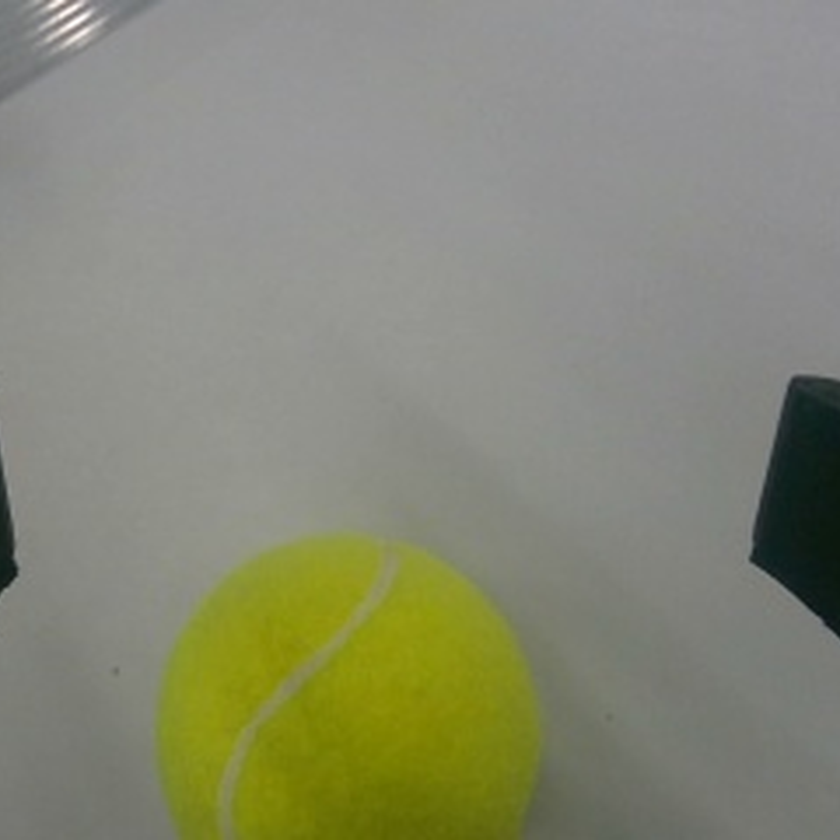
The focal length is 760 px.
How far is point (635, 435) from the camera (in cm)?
18.8
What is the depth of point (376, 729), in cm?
10.6
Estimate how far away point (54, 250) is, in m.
0.263
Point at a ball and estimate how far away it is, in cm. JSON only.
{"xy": [348, 691], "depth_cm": 10.8}
